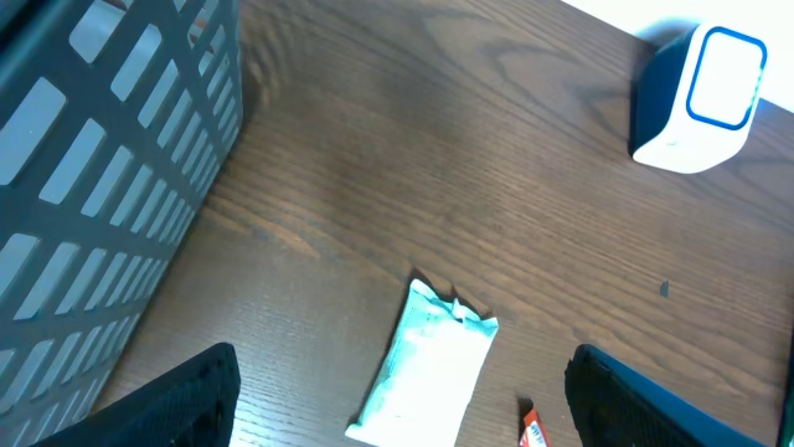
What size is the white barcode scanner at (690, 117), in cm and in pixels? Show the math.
Actual span ≈ 13.9 cm
Edges: (677, 172), (714, 25)
Apparent span = √((714 − 677)² + (172 − 25)²) = 152 px
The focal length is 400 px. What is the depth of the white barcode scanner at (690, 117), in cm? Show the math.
Distance from the camera = focal length × actual span / apparent span = 400 × 13.9 / 152 = 36.6 cm
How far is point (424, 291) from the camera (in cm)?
34.4
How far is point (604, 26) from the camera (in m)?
0.45
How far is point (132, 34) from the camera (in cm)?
11.6
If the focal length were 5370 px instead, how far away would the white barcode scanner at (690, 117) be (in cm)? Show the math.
Distance from the camera = focal length × actual span / apparent span = 5370 × 13.9 / 152 = 491.1 cm
